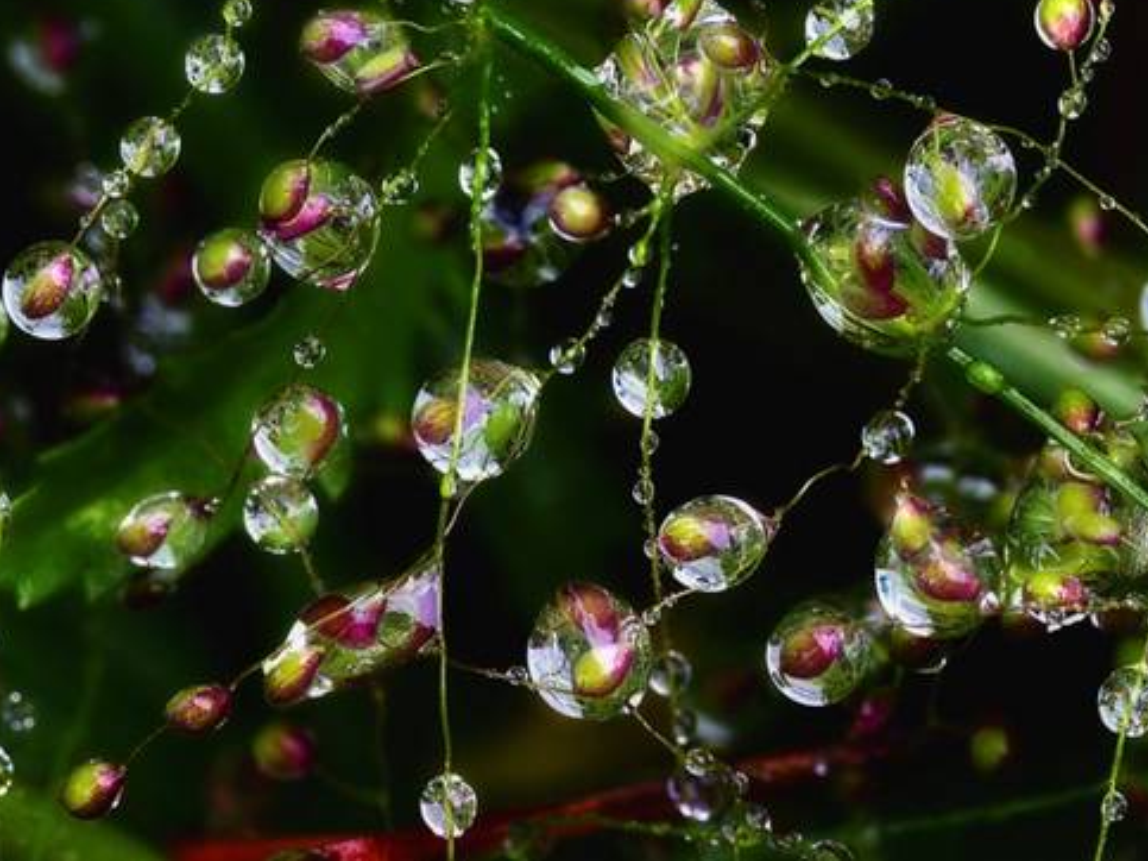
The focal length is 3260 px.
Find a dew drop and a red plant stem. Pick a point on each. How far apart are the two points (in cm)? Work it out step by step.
Dew drop: at (652, 376), depth ≈ 7.2 cm
Red plant stem: at (500, 826), depth ≈ 8.0 cm
Difference across the image ≈ 1.2 cm
Depth difference = 8.0 - 7.2 = 0.8 cm
Total distance = √(difference across the image² + depth difference²) = √(1.2² + 0.8²) = 1.4 cm
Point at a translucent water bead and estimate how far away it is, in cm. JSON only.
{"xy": [1082, 526], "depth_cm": 7.2}
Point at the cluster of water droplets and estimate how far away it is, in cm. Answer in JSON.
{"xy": [690, 86], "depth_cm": 7.1}
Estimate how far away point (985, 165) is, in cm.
7.0
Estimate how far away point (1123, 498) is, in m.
0.073
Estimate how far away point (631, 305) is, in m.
0.096
